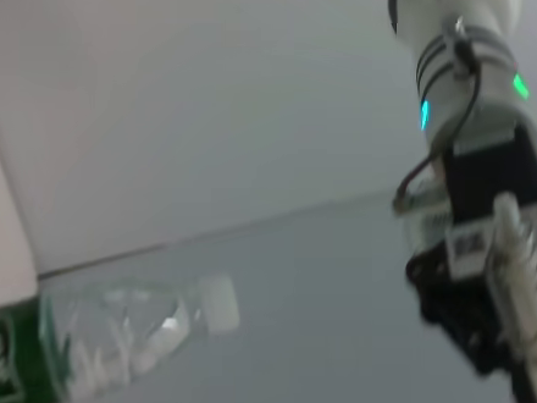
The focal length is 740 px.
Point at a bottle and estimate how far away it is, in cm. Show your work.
Position in the image: (56, 348)
Edges: (89, 286), (116, 389)
Apparent size = √((116 − 89)² + (389 − 286)²) = 106 px
True size ≈ 5.7 cm
Distance from the camera = focal length × true size / apparent size = 740 × 5.7 / 106 = 39.8 cm
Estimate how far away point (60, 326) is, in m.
0.382
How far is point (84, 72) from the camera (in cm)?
77.5
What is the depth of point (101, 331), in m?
0.386
